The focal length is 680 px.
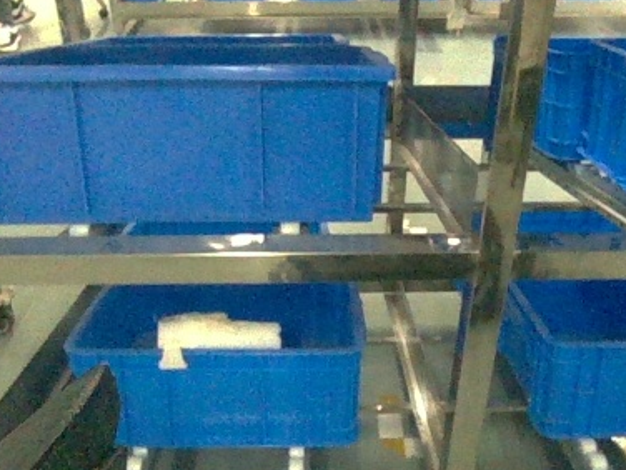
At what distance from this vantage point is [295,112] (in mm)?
691

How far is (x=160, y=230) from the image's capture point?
778mm

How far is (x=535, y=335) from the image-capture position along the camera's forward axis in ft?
3.31

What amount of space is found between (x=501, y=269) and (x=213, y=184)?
1.046 ft

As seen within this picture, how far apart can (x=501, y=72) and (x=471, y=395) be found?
1.276 feet

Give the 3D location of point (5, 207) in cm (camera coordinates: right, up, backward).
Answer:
(-33.3, 3.0, -74.3)

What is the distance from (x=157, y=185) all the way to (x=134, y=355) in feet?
1.05

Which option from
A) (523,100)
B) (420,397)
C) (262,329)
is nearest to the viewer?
(523,100)

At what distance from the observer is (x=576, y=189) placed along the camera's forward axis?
0.99 m

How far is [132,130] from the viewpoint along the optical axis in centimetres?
70.1

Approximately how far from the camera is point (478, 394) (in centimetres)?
80.8

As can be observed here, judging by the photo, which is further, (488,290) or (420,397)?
(420,397)

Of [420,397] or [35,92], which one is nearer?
[35,92]

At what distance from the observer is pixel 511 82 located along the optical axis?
1.980ft

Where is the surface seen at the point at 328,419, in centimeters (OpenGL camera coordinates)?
(2.4, -26.8, -98.5)

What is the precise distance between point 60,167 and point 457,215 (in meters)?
0.48

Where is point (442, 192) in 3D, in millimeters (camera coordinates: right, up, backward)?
(182, 60, -941)

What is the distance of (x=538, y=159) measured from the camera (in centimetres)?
111.4

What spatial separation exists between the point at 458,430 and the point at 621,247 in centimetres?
30.4

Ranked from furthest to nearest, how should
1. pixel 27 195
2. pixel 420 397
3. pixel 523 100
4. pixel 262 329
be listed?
pixel 420 397 > pixel 262 329 > pixel 27 195 > pixel 523 100

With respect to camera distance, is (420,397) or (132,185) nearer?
(132,185)

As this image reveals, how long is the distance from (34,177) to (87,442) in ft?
2.28

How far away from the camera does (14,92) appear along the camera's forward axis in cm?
68.8
